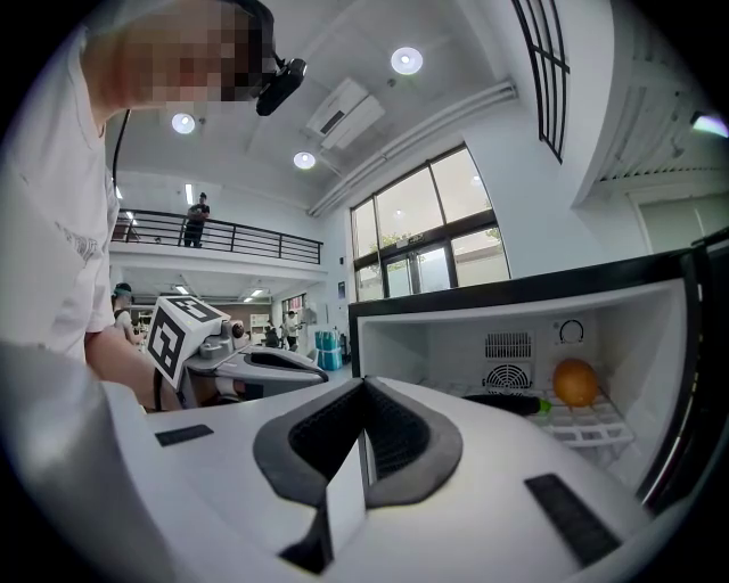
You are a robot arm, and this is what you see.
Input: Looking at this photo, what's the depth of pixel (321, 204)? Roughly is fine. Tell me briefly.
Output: Roughly 4.8 metres.
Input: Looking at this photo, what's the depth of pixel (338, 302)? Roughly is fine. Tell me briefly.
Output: Roughly 4.6 metres.
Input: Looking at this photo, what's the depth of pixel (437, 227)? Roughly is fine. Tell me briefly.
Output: Roughly 3.1 metres.
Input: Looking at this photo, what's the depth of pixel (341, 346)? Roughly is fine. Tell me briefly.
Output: Roughly 4.1 metres.
